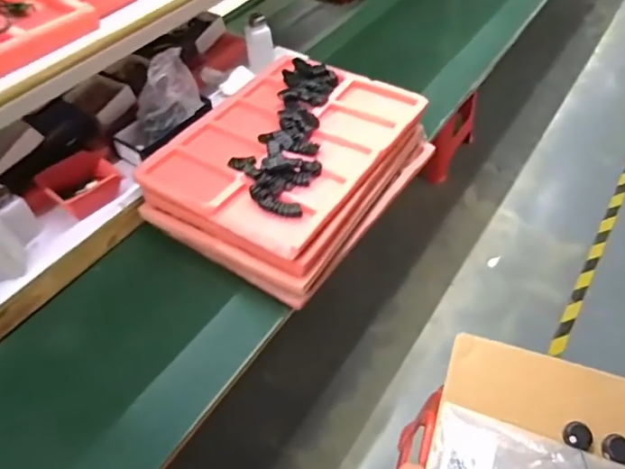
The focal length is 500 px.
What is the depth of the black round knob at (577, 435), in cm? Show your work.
Edge pixels: (562, 436), (592, 436)
Actual size ≈ 3.4 cm
Apparent size = 592 − 562 = 30 px
Depth = focal length × actual size / apparent size = 500 × 3.4 / 30 = 56.7 cm
